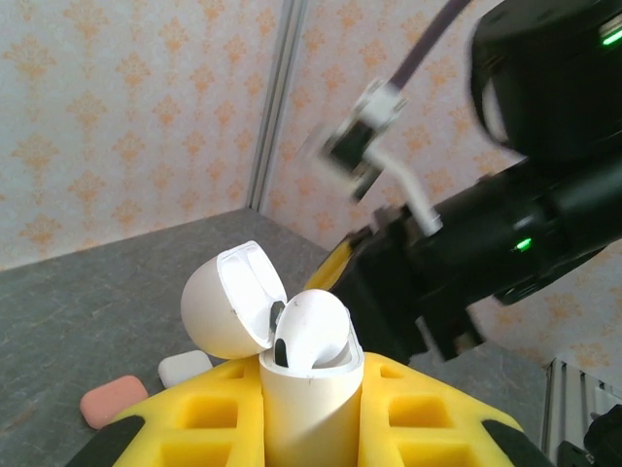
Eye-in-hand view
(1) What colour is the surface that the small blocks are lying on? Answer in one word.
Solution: Grey
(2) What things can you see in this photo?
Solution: There is an open white earbud case with an earbud in it, yellow gripper fingers, a pinkish block, a white block, a black robot arm with green lights, and patterned walls around a grey surface.
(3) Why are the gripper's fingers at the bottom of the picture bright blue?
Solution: The gripper's fingers aren't blue; they are yellow with dark tips.
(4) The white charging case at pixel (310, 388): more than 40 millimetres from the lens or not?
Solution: Yes
